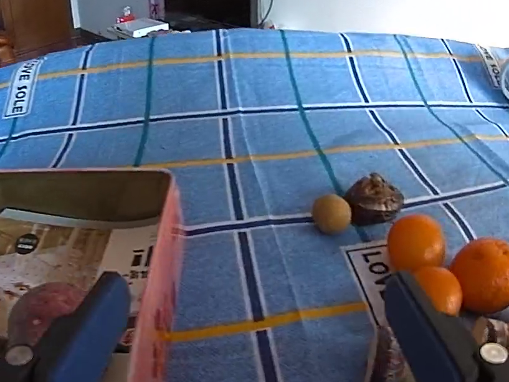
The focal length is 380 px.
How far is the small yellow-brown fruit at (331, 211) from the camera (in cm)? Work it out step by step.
Physical size ≈ 2.6 cm
Edges: (331, 194), (331, 234)
Apparent size = 234 - 194 = 40 px
Distance = focal length * physical size / apparent size = 380 * 2.6 / 40 = 24.7 cm
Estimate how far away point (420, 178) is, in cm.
29.6
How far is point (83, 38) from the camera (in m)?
3.70
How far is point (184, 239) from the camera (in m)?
0.24
